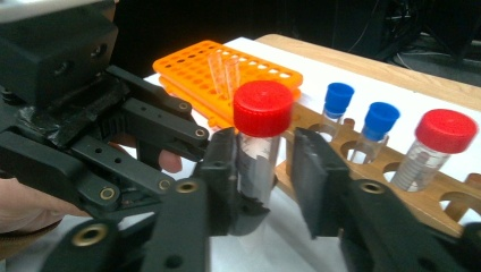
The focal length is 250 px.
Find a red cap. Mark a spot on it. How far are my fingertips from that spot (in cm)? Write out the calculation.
Where the fingertips would meet: at (259, 150), depth ≈ 11.2 cm
Red cap: at (262, 96), depth ≈ 6.7 cm
Ahead = object depth - fingertip depth = 6.7 - 11.2 = -4.5 cm
Right of the fingertips ≈ -0.3 cm
Down from the fingertips ≈ -1.7 cm
Distance = √(ahead² + right² + down²) = √((-4.5)² + (-0.3)² + (-1.7)²) = 4.8 cm
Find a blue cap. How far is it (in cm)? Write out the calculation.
Pixel: (382, 116)
Opposite edges: (370, 138), (388, 104)
Size in the image = √((388 - 370)² + (138 - 104)²) = 38 px
Physical size ≈ 2.2 cm
Distance = focal length × physical size / size in the image = 250 × 2.2 / 38 = 14.5 cm
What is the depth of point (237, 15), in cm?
140.1
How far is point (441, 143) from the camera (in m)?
0.109
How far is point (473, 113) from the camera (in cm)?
29.5
